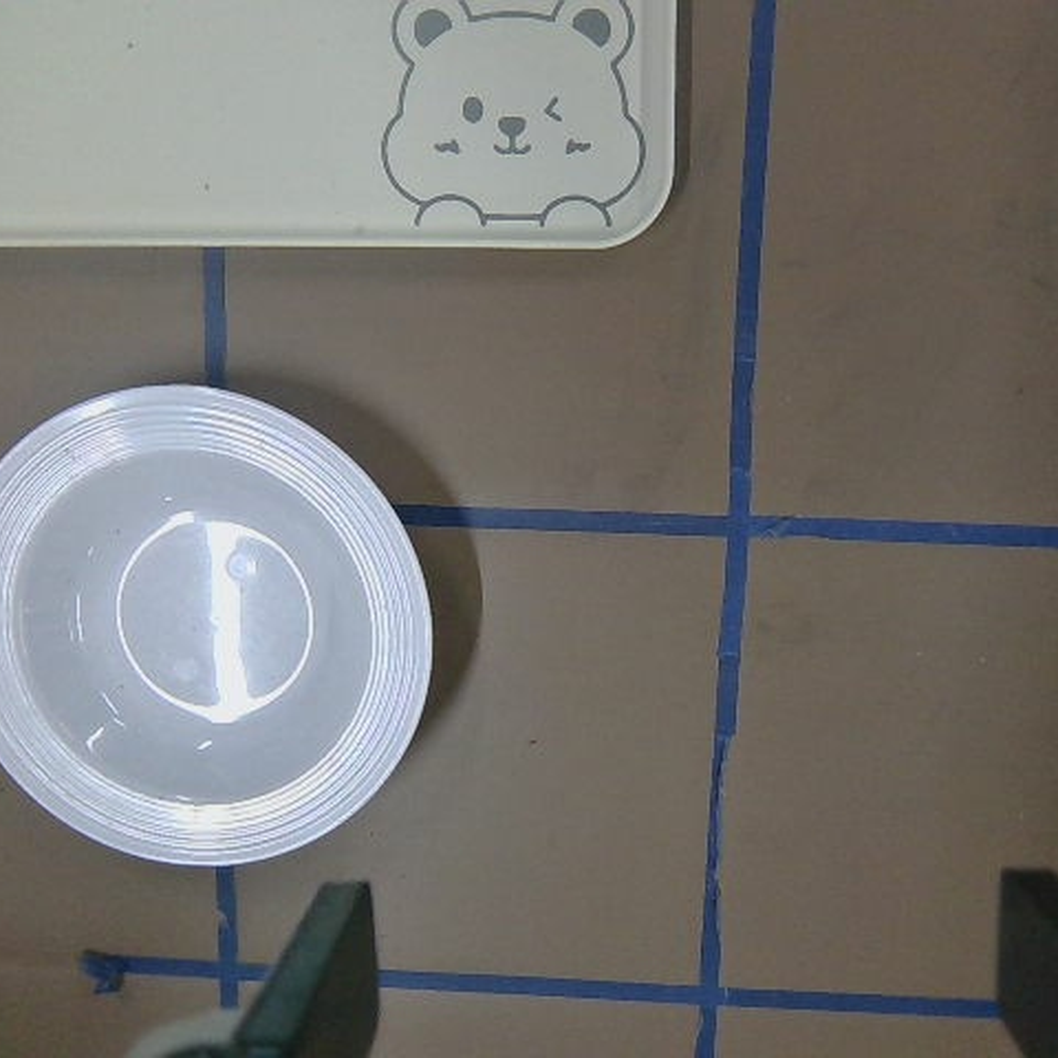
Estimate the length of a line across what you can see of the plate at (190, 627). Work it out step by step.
Actual size ≈ 22.3 cm
Edges: (189, 386), (189, 862)
Size in pixels = 862 − 386 = 476 px
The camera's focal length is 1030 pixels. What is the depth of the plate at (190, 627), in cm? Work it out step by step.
Depth = focal length × actual size / size in pixels = 1030 × 22.3 / 476 = 48.3 cm
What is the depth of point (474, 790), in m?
0.504
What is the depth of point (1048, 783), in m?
0.493
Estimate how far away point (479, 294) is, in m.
0.466
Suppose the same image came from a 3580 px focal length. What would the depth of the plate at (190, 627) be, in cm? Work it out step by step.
Depth = focal length × actual size / size in pixels = 3580 × 22.3 / 476 = 167.7 cm
